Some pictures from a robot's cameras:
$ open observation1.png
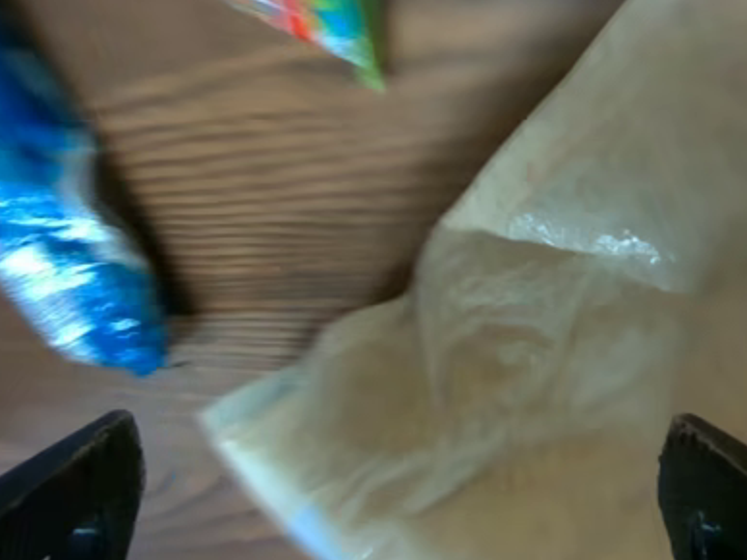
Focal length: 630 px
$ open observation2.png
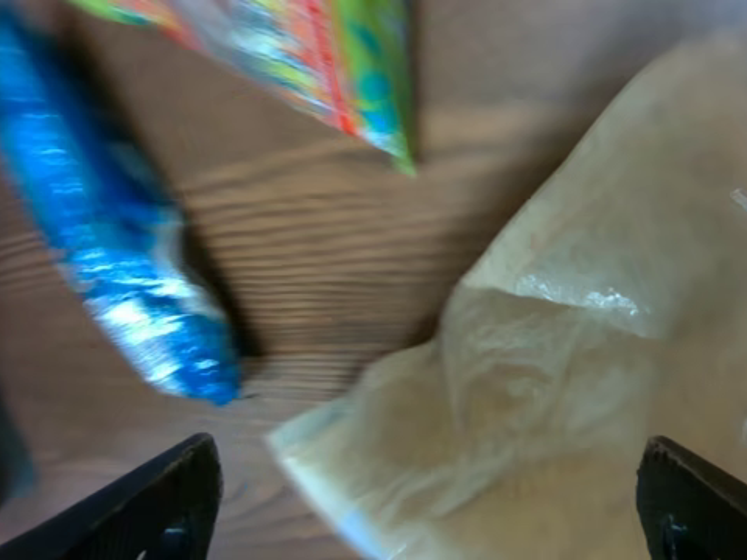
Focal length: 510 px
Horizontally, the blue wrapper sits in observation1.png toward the left.
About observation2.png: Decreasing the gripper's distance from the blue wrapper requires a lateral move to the left.
